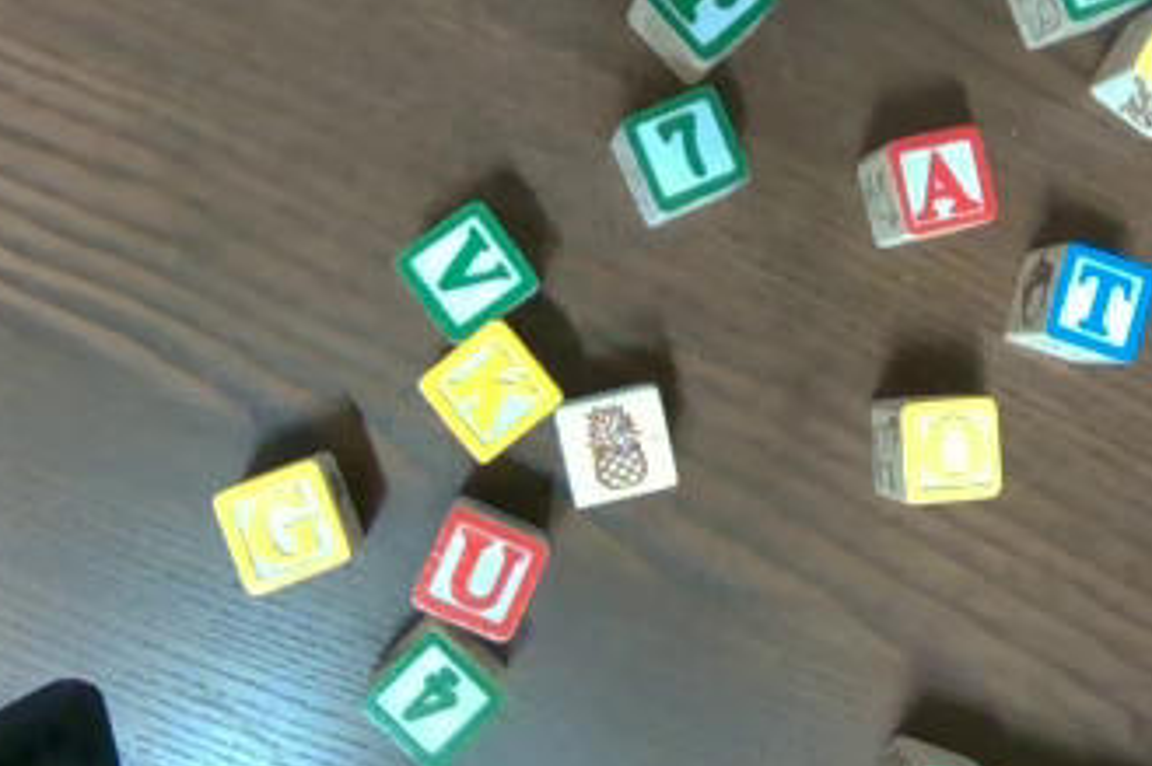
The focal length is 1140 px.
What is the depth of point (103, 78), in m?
0.338
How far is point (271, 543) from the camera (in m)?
0.312
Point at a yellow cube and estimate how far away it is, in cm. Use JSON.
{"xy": [285, 515], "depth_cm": 31.2}
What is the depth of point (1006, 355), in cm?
37.2
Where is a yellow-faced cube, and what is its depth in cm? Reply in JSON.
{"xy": [488, 386], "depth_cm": 32.0}
